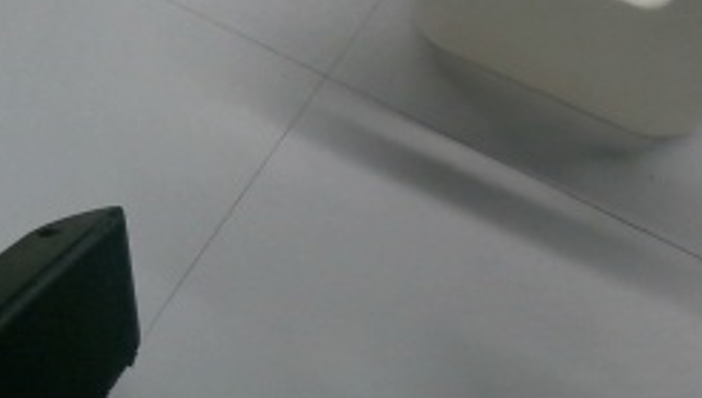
the surface at <78, 324> distance from viewpoint	3.0 inches.
the white bin at <634, 55> distance from viewpoint	5.3 inches.
the surface at <505, 73> distance from viewpoint	6.8 inches.
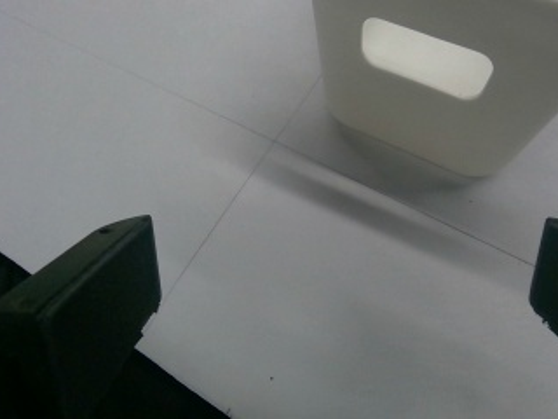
the white bin at <462, 112> distance from viewpoint	5.0 inches.
the surface at <478, 123> distance from viewpoint	5.0 inches.
the surface at <396, 28> distance from viewpoint	7.9 inches.
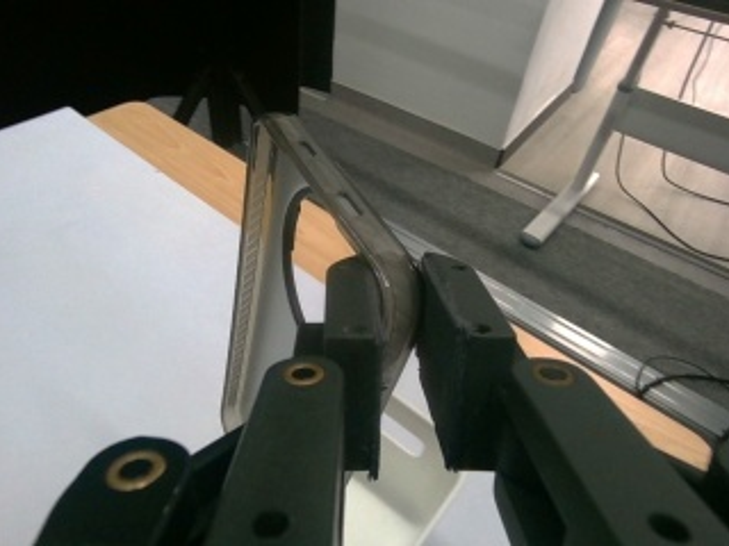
the surface at <627, 278> distance from viewpoint	58.2 inches.
the surface at <579, 176> distance from viewpoint	65.2 inches.
the surface at <472, 85> distance from viewpoint	66.7 inches.
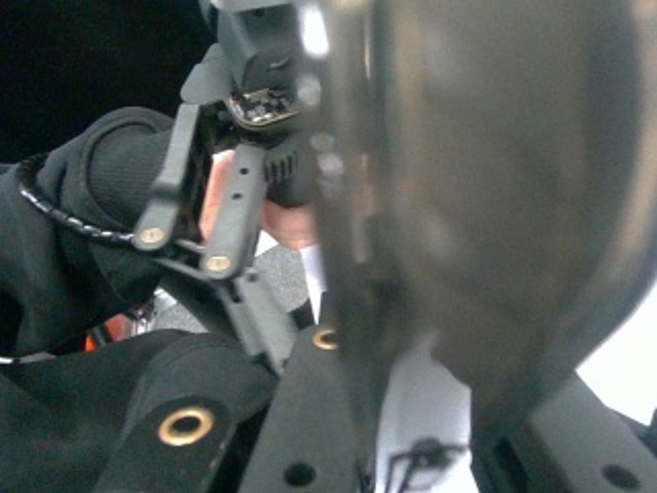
the surface at <538, 114> distance from viewpoint	1.7 inches.
the plate at <493, 206> distance from viewpoint	1.8 inches.
the surface at <563, 142> distance from viewpoint	1.7 inches.
